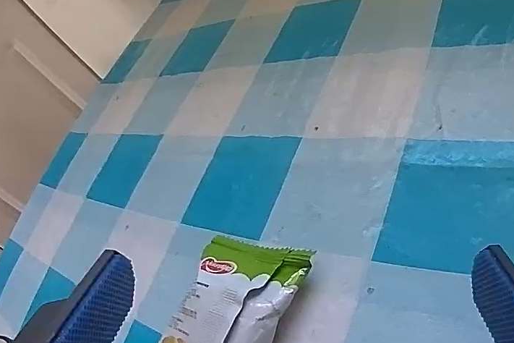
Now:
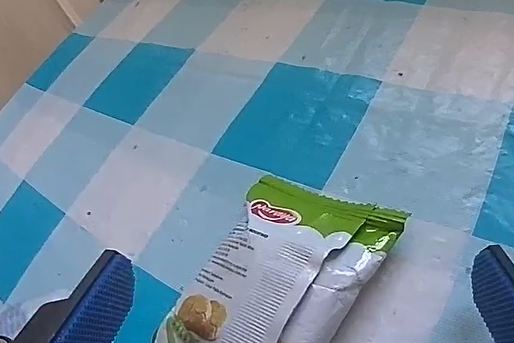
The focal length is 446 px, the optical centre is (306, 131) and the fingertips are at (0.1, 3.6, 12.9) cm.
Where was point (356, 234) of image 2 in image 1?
[274, 274]
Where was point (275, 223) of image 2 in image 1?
[217, 274]
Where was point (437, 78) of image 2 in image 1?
[345, 126]
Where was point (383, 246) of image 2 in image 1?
[294, 281]
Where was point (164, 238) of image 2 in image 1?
[151, 299]
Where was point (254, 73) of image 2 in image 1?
[207, 149]
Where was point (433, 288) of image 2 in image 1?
[342, 309]
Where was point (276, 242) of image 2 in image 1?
[216, 289]
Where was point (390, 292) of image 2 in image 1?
[309, 316]
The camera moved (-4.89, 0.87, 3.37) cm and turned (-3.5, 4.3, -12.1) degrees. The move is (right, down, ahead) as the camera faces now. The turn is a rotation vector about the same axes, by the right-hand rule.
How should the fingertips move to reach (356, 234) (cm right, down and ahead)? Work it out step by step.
Match in image 1: (274, 274)
Lens distortion: small
Without the rotation = (274, 274) rotated by (3.5, -4.3, 12.1) degrees = (215, 233)
Parallax in x = 215 - 356 = -141 px
Pixels from centre = 215 - 306 = -91 px
Depth = (focal length * move right - pixels from centre * move ahead) / parallax = (446 * (-4.89) - (-91) * 3.37) / (-141) = (-2180.94 - (-306.67)) / (-141) = -1874.27 / (-141) = 13.3 cm
Right of the camera = (x - centre x) * depth / focal length = (356 - 306) * 13.3 / 446 = 1.5 cm
Down from the camera = (y - centre y) * depth / focal length = (234 - 131) * 13.3 / 446 = 3.1 cm
From the fingertips = (right, down, depth) - fingertips = (1.5, 3.1, 13.3) - (0.1, 3.6, 12.9) = (1.4, -0.5, 0.4) cm
Between the fingers? yes
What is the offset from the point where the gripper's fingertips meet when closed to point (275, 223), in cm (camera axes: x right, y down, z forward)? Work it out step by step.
Match in image 1: (217, 274)
Lens distortion: small
Without the rotation = (217, 274) rotated by (3.5, -4.3, 12.1) degrees = (158, 222)
Parallax in x = 158 - 275 = -117 px
Pixels from centre = 158 - 306 = -148 px
Depth = (focal length * move right - pixels from centre * move ahead) / parallax = (446 * (-4.89) - (-148) * 3.37) / (-117) = (-2180.94 - (-498.76)) / (-117) = -1682.18 / (-117) = 14.4 cm
Right of the camera = (x - centre x) * depth / focal length = (275 - 306) * 14.4 / 446 = -1.0 cm
Down from the camera = (y - centre y) * depth / focal length = (223 - 131) * 14.4 / 446 = 3.0 cm
From the fingertips = (right, down, depth) - fingertips = (-1.0, 3.0, 14.4) - (0.1, 3.6, 12.9) = (-1.1, -0.6, 1.5) cm
Between the fingers? no
